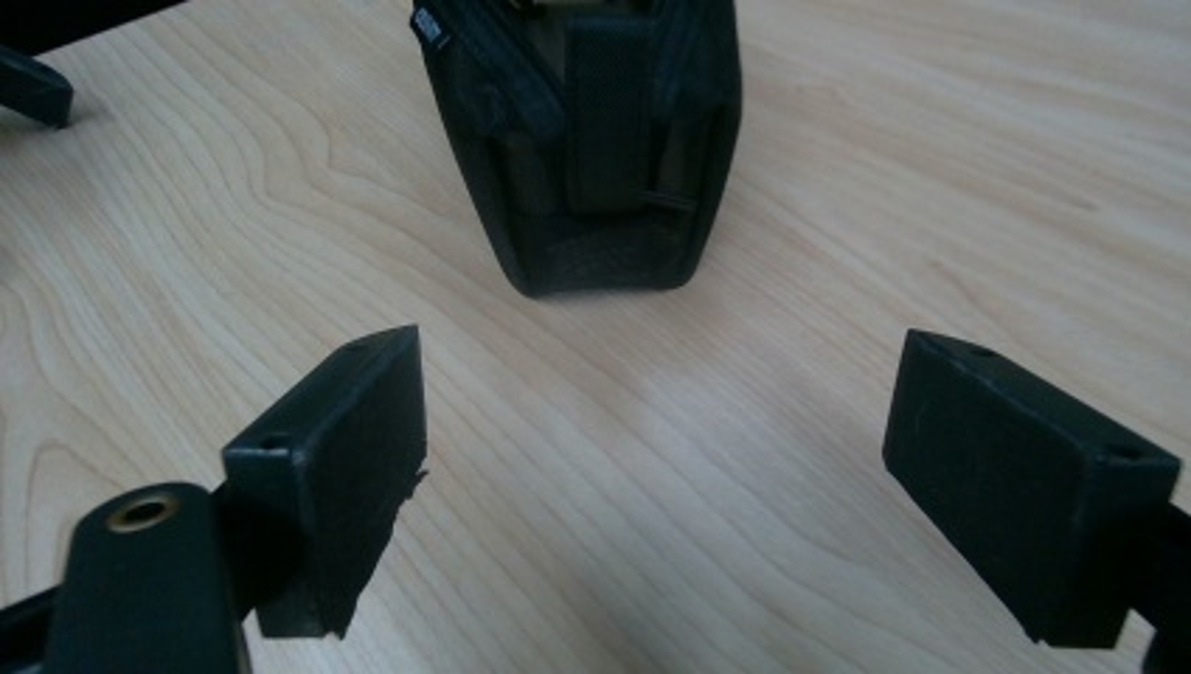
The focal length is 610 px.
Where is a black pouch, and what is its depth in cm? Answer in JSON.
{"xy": [588, 88], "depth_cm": 12.6}
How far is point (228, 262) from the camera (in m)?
0.206
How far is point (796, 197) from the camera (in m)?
0.209
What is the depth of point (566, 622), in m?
0.132
